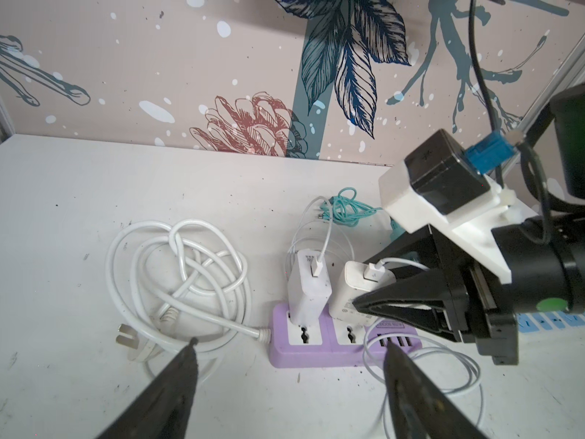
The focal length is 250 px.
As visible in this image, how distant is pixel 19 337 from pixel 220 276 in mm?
182

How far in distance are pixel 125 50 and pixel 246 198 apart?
0.324 metres

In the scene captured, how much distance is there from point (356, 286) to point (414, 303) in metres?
0.046

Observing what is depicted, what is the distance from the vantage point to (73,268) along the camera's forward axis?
27.5cm

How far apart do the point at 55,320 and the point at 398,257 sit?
0.327 metres

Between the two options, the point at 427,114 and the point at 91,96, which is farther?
the point at 427,114

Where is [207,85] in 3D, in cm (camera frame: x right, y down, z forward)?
(-16.9, -25.0, 48.5)

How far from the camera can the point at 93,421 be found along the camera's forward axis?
0.632ft

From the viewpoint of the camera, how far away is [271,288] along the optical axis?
310 mm

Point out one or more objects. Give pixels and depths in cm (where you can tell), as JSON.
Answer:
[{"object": "seated white plug", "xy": [309, 293], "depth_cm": 21.8}, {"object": "thick white cord", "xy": [182, 274]}, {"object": "thin white cable", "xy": [429, 367]}, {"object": "lilac power strip", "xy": [319, 351], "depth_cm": 23.7}]

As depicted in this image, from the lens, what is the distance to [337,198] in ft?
1.447

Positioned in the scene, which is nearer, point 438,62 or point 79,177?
point 79,177

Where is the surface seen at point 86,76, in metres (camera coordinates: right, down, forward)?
(-0.370, -0.241, 0.431)

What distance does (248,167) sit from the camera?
502mm

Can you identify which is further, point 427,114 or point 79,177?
point 427,114

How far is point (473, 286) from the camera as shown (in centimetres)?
16.7

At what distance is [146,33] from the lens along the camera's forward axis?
1.362ft

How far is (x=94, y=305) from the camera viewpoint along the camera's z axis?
0.252 m
